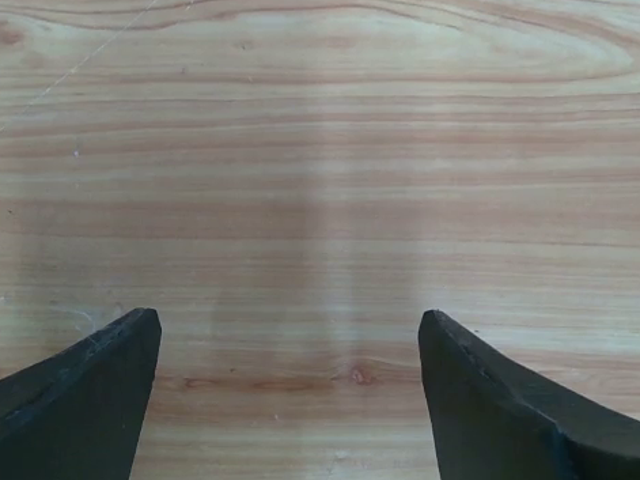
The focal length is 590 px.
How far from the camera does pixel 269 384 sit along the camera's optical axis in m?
0.18

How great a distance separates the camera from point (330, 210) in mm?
192

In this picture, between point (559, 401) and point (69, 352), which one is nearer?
point (559, 401)

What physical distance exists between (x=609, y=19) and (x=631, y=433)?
177 mm

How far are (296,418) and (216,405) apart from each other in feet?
0.08

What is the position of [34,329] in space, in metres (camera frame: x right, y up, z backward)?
(-0.089, -0.028, -0.180)

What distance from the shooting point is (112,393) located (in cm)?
11.2

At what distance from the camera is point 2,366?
0.585 ft

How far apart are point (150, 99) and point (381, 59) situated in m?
0.08

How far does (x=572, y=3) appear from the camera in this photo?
0.672 ft

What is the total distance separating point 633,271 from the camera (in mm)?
199

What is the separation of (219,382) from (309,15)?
0.408ft

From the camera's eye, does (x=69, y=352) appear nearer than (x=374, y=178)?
Yes

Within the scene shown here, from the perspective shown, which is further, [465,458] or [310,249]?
[310,249]

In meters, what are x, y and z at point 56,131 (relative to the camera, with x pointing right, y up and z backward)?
(-0.085, 0.035, -0.186)

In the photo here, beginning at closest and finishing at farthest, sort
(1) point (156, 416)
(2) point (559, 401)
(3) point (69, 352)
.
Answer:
(2) point (559, 401) → (3) point (69, 352) → (1) point (156, 416)

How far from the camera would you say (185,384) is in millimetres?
183

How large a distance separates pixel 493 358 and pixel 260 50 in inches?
5.16

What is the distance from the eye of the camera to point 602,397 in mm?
194

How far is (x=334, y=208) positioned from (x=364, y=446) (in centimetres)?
7.7

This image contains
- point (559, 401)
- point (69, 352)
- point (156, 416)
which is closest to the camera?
point (559, 401)

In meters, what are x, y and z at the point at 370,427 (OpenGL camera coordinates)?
(0.016, -0.060, -0.187)

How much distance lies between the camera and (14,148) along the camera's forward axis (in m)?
0.18
